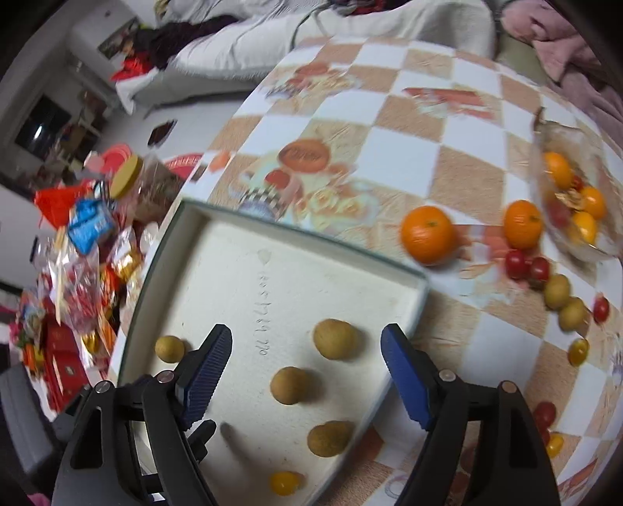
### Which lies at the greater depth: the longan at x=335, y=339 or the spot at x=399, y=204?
the spot at x=399, y=204

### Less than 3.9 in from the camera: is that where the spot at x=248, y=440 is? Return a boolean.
False

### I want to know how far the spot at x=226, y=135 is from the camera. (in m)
The camera is 0.256 m from the spot at x=226, y=135.

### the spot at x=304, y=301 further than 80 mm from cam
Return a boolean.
True

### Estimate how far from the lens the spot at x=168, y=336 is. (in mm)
Looks like 173 mm.

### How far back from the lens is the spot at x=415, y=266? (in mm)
152 mm, roughly.

